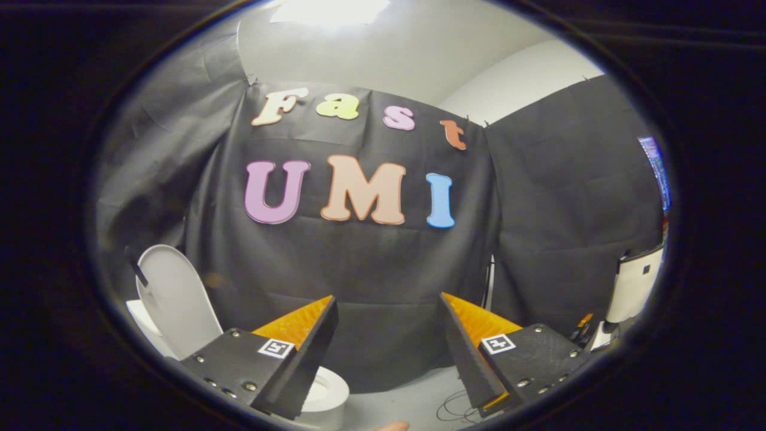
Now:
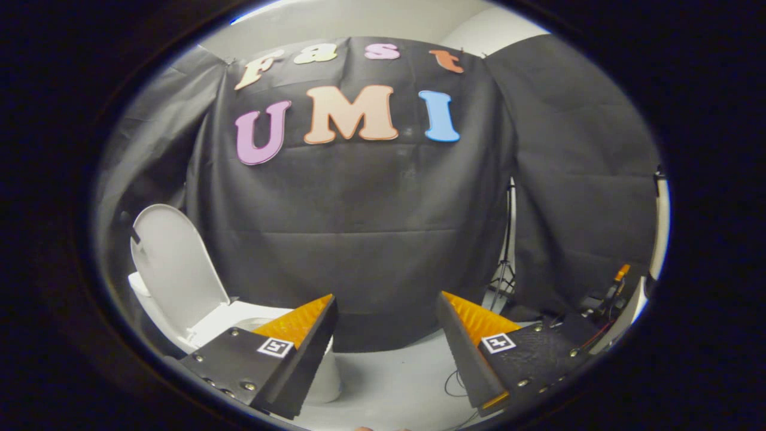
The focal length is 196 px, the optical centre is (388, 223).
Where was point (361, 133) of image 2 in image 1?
[373, 215]
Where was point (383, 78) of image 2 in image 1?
[398, 154]
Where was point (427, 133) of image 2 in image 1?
[428, 219]
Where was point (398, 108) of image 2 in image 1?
[407, 191]
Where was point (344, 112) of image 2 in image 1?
[360, 191]
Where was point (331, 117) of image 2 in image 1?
[348, 194]
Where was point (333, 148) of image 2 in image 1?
[346, 226]
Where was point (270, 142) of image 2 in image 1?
[283, 205]
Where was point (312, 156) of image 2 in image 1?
[325, 229]
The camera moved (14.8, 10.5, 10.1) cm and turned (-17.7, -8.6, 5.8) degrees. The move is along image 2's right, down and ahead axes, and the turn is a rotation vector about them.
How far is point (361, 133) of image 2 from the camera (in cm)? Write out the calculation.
Match in image 1: (373, 215)
Lens distortion: too large to triangulate
Depth ≈ 70.2 cm
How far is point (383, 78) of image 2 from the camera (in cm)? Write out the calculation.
Match in image 1: (398, 154)
Lens distortion: too large to triangulate
Depth ≈ 68.5 cm
